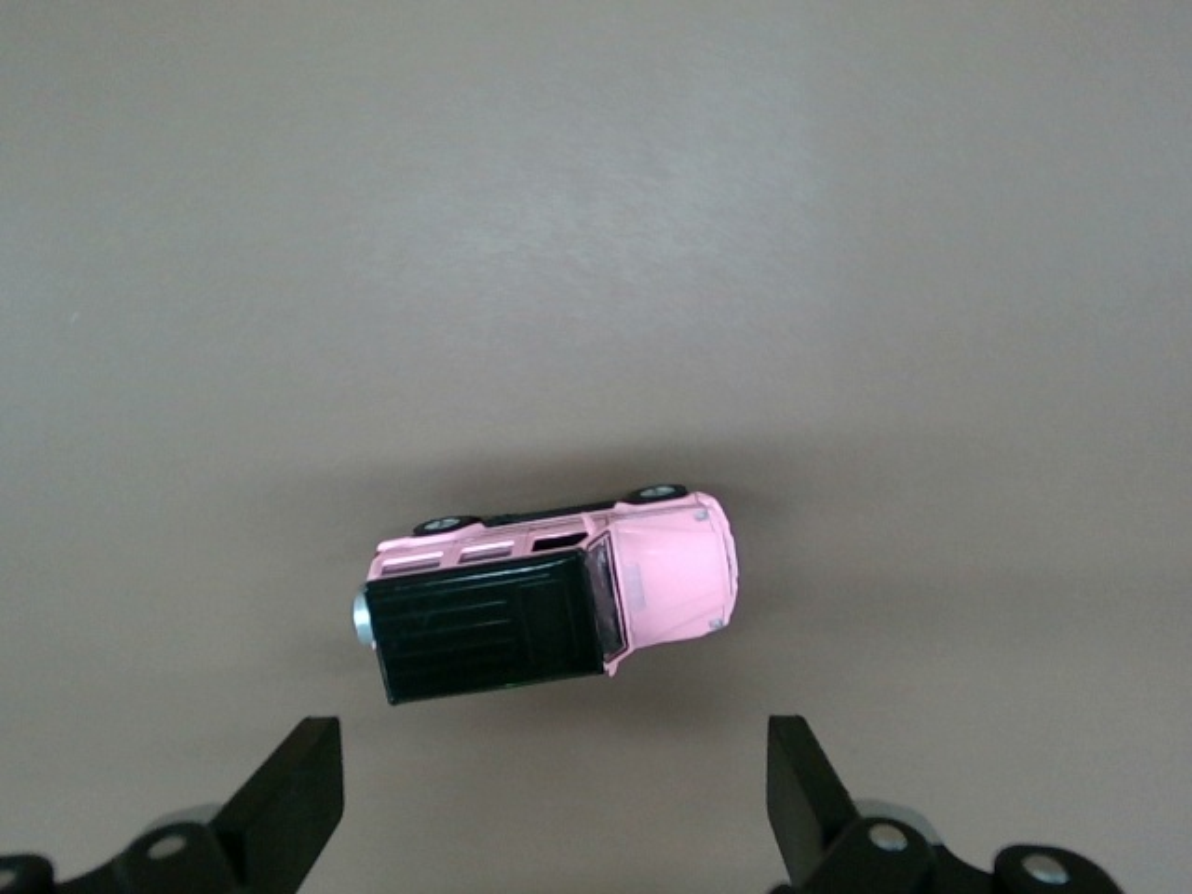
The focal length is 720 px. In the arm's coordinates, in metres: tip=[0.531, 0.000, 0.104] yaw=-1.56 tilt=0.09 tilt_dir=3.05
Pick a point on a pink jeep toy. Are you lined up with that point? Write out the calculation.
Pink jeep toy: at (548, 600)
Spot straight below the gripper: (571, 616)
Gap right in the image ≈ -0.007 m
Gap up in the image ≈ 0.006 m
Image right, in the arm's axes = (cos(yaw), sin(yaw)) = (cos(-1.56), sin(-1.56)) = (0.011, -1.000)
Image up, in the arm's axes = (-sin(yaw), cos(yaw)) = (1.000, 0.011)
Move = gap right × image right + gap up × image up = -0.007 × (0.011, -1.000) + 0.006 × (1.000, 0.011) = (0.006, 0.007) m
Target = tip + move = (0.531, 0.000) + (0.006, 0.007) = (0.537, 0.007) m
Length of the move = √(0.006² + 0.007²) = 0.009 m
Lined up (within 0.02 m)? 0.009 < 0.02, so yes
